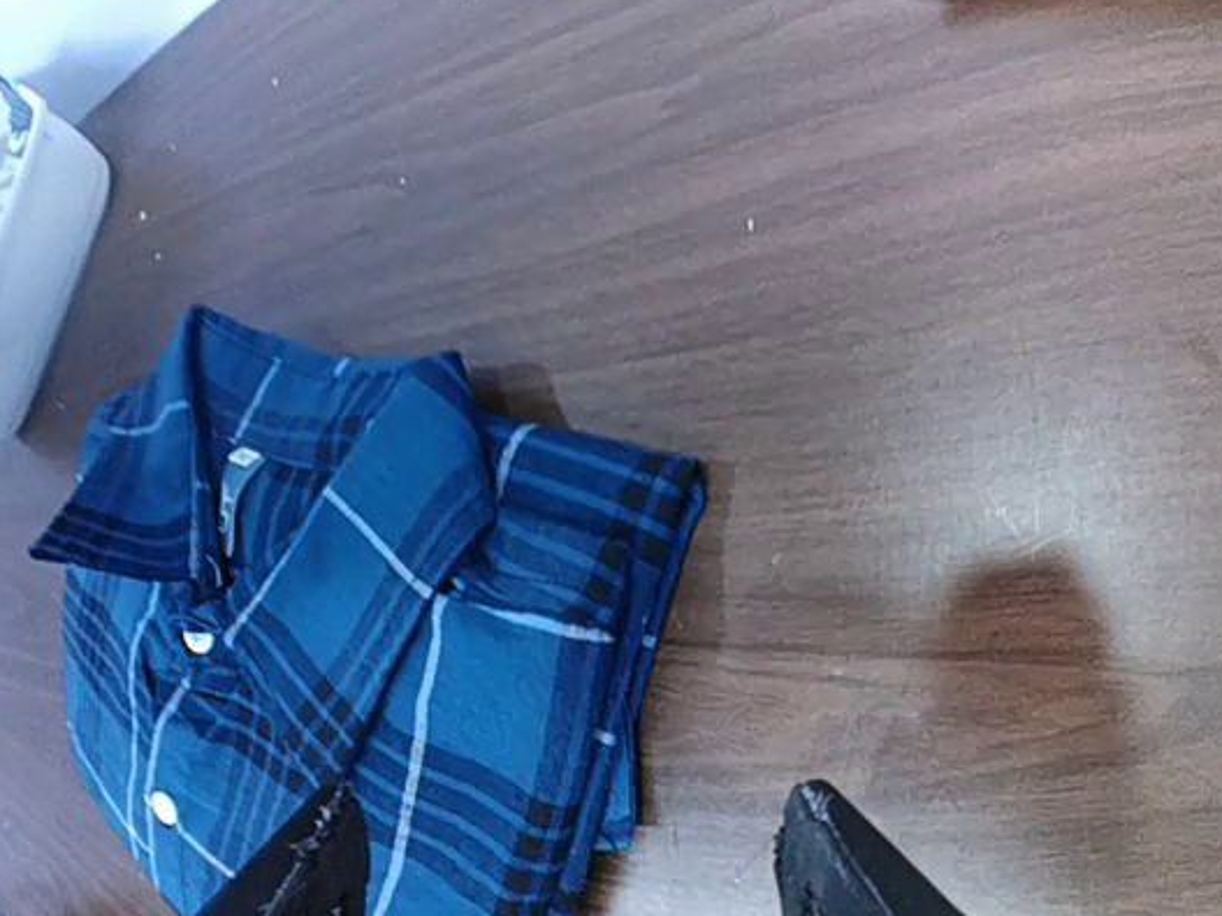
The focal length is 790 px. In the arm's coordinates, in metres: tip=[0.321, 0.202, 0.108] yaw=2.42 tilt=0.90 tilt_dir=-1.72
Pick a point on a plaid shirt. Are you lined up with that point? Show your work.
Plaid shirt: pixel (397, 590)
Spot straight below the gripper: (806, 742)
Gap right in the picture ≈ -0.094 m
Gap up in the picture ≈ 0.040 m
Picture right, in the arm's axes = (cos(yaw), sin(yaw)) = (cos(2.42), sin(2.42)) = (-0.751, 0.661)
Picture up, in the arm's axes = (-sin(yaw), cos(yaw)) = (-0.661, -0.751)
Move = gap right * picture right + gap up * picture up = -0.094 * (-0.751, 0.661) + 0.040 * (-0.661, -0.751) = (0.044, -0.092) m
New position = tip + move = (0.321, 0.202) + (0.044, -0.092) = (0.365, 0.110) m
Length of the move = sqrt(0.044^2 + (-0.092)^2) = 0.102 m
Lined up (within 0.02 m)? 0.102 >= 0.02, so no
